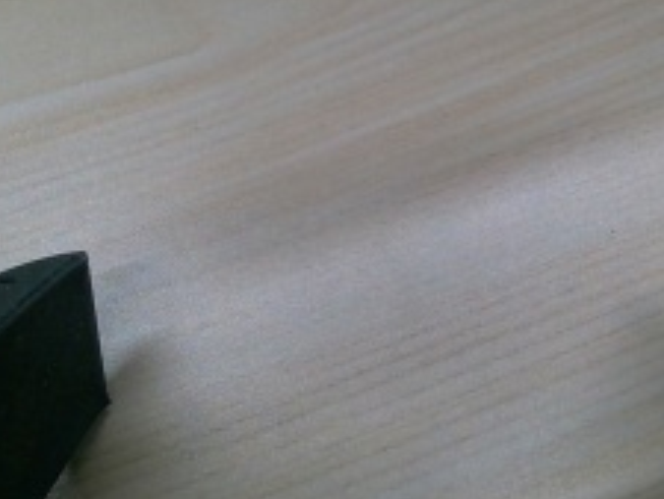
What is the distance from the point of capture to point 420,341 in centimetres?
10.4

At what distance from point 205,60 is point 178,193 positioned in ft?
0.101

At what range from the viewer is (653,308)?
10.5 cm

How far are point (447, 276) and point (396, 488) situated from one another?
3.5 cm

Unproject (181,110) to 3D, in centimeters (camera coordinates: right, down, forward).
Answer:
(-2.9, -2.7, 12.5)

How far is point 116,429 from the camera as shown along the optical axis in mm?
101

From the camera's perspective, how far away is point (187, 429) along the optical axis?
10.0cm

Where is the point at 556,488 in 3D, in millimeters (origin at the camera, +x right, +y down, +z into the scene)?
(33, 36, 94)

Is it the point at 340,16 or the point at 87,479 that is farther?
the point at 340,16

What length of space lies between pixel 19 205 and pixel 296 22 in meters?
0.065

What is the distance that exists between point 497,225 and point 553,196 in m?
0.012

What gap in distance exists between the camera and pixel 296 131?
0.402 ft

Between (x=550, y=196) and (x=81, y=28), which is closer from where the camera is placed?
(x=550, y=196)

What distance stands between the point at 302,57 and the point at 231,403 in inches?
2.75

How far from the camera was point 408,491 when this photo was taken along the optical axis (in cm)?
9.5

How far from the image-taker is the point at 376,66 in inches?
5.05

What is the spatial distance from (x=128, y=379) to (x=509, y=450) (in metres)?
0.061

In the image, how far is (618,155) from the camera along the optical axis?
0.118m

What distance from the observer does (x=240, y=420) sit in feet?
0.329

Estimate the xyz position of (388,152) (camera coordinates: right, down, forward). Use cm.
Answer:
(1.1, -1.8, 12.0)

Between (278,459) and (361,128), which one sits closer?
(278,459)
